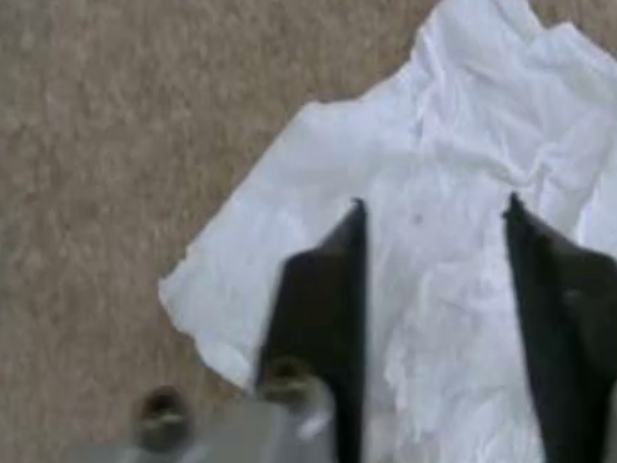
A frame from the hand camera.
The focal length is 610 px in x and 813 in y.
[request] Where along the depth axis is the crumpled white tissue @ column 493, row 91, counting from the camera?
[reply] 16.6 cm
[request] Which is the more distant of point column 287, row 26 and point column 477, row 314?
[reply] Point column 287, row 26
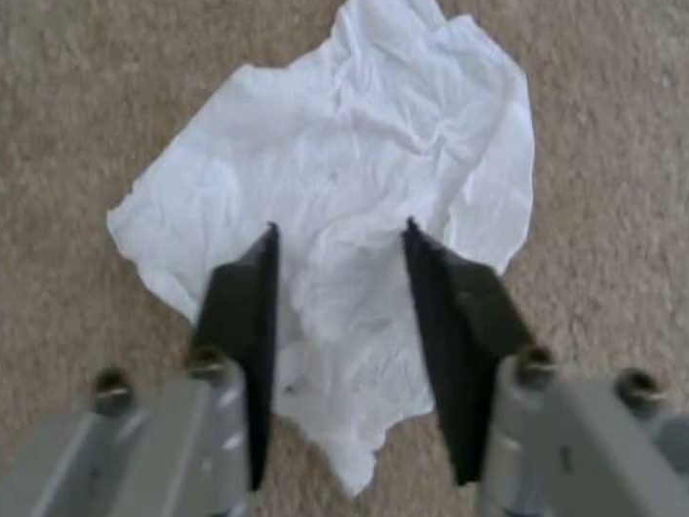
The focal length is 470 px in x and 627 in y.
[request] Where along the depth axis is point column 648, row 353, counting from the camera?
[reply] 17.2 cm
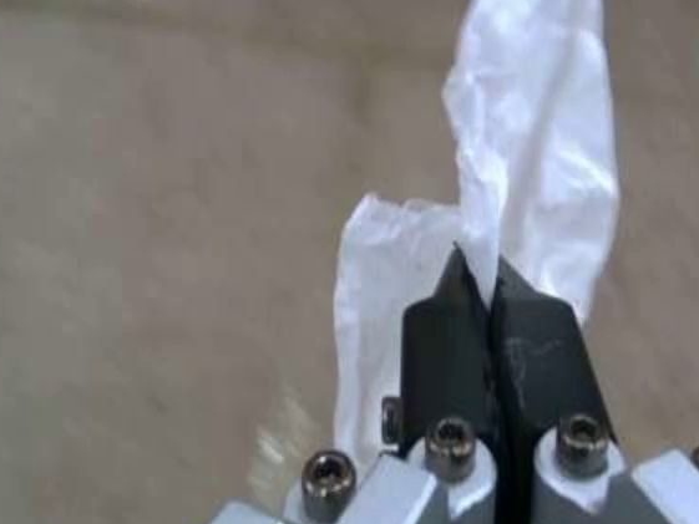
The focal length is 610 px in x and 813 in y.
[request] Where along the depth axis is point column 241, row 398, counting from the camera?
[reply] 59.1 cm
